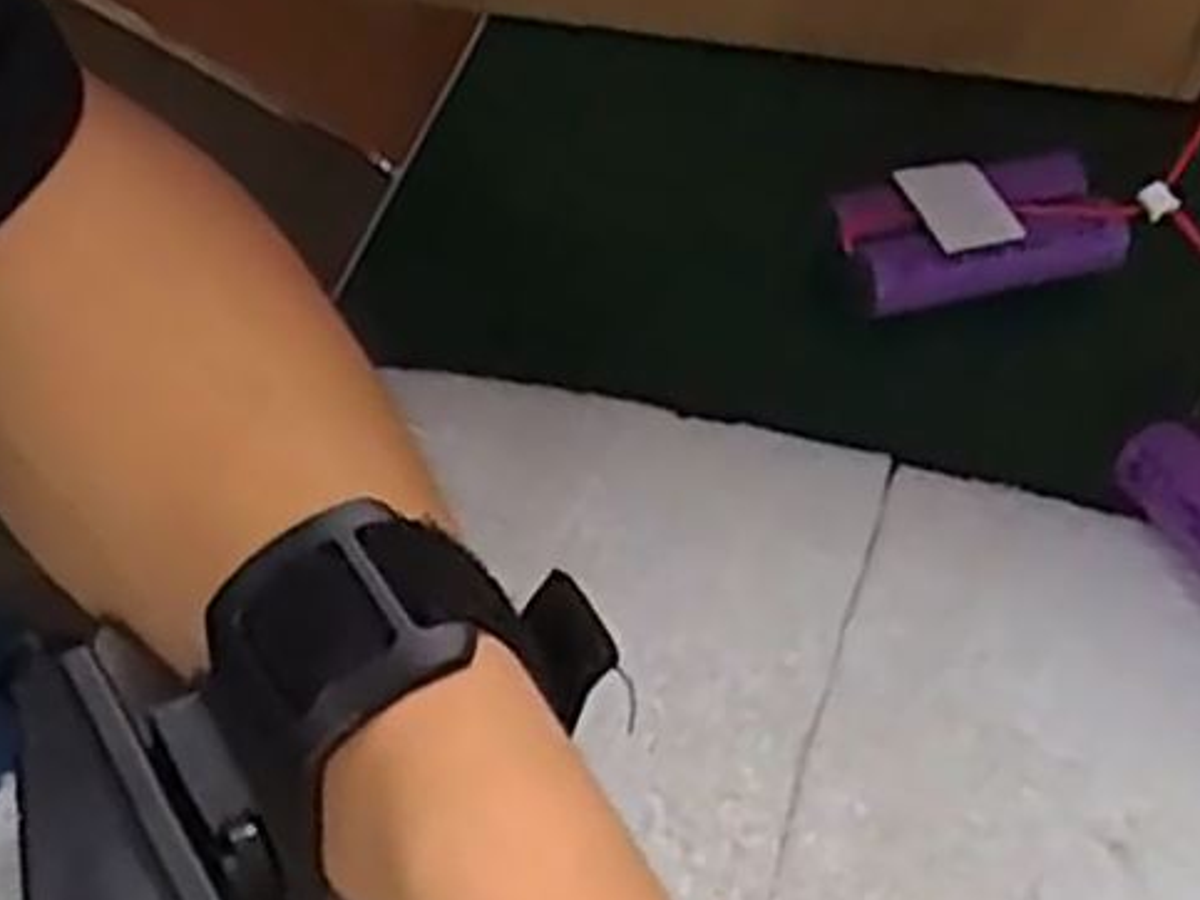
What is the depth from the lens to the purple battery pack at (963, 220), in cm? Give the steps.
Edge pixels: (852, 276), (1126, 218)
Actual span across the view ≈ 6.7 cm
Span in the image = √((1126 - 852)² + (276 - 218)²) = 280 px
Focal length ≈ 1560 px
Depth = focal length · actual span / span in the image = 1560 · 6.7 / 280 = 37.3 cm
